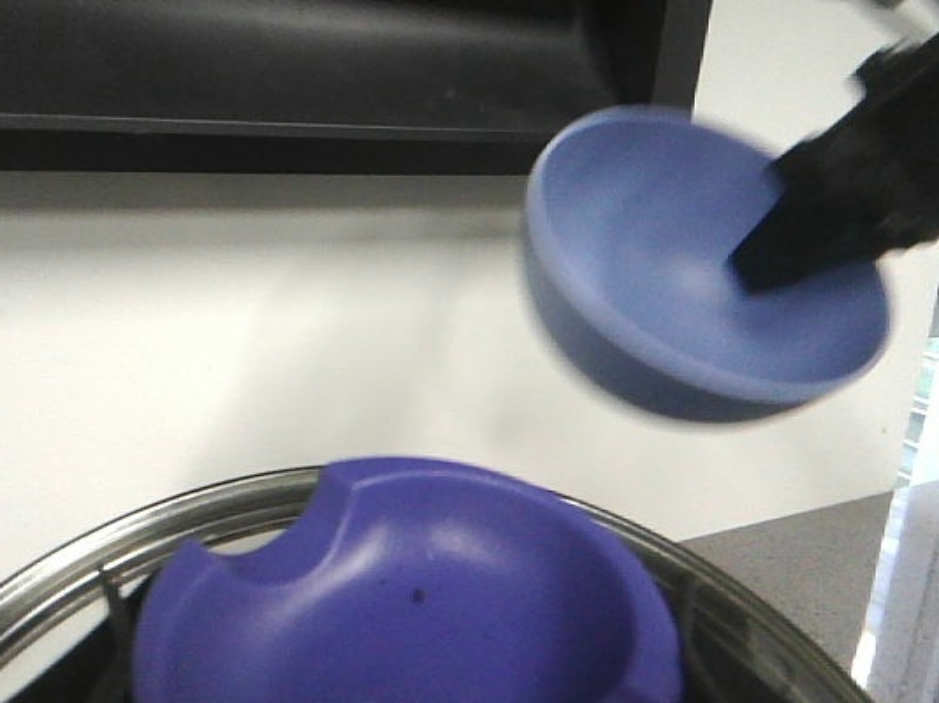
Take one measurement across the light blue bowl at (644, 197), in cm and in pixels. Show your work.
Real size: about 13.7 cm
Edges: (553, 140), (809, 401)
Apparent size = sqrt((809 - 553)^2 + (401 - 140)^2) = 366 px
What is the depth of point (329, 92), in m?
0.420
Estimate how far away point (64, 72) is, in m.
0.366
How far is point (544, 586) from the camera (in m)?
0.106
